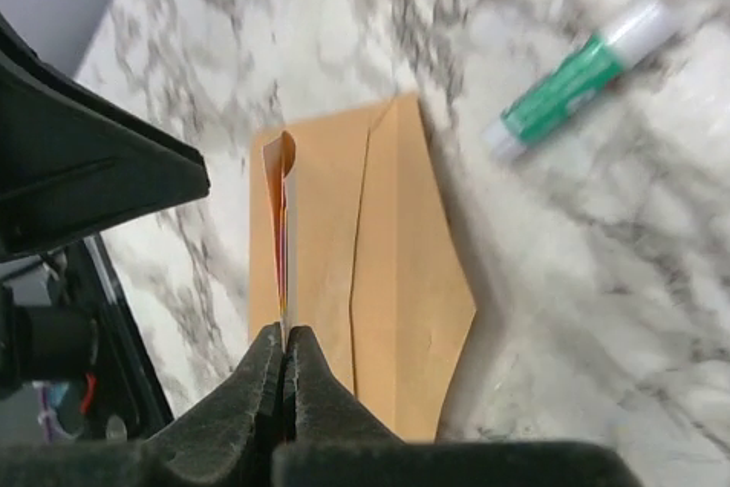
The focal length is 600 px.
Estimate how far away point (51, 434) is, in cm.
55.8
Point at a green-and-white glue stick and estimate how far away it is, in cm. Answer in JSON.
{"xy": [649, 25], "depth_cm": 22.6}
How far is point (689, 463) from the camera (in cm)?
21.6
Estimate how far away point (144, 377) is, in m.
0.459
